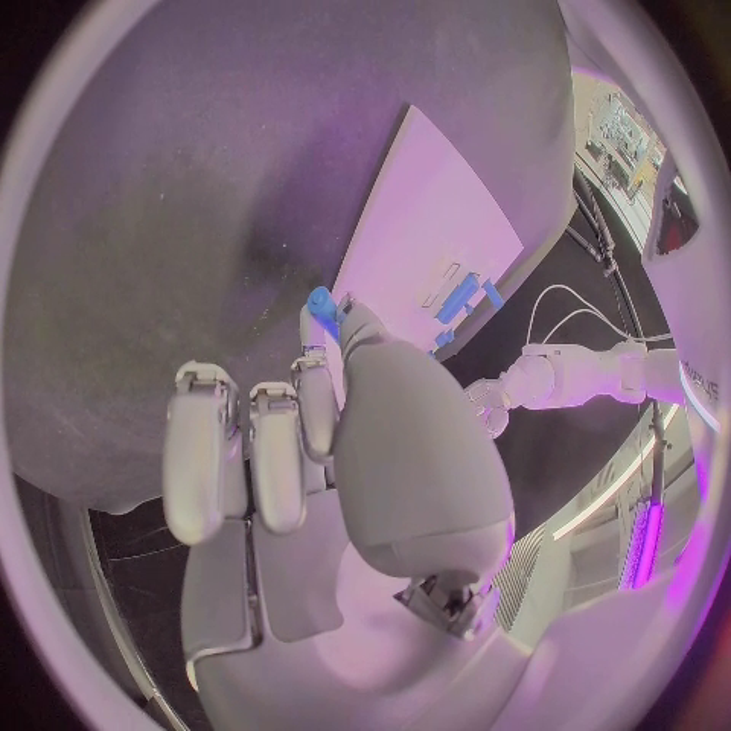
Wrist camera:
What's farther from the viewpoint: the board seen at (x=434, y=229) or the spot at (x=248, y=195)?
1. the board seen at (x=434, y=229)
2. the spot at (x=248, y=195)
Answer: 1.
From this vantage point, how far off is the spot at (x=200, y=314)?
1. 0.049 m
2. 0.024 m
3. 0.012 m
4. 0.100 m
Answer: 4.
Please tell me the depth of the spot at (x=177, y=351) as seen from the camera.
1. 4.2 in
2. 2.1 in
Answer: 1.
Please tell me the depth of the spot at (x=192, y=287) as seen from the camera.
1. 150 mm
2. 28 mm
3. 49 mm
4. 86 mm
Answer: 4.
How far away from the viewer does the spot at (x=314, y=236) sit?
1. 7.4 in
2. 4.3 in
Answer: 2.
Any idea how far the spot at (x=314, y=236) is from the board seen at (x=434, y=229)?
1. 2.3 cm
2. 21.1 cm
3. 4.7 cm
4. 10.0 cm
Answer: 4.
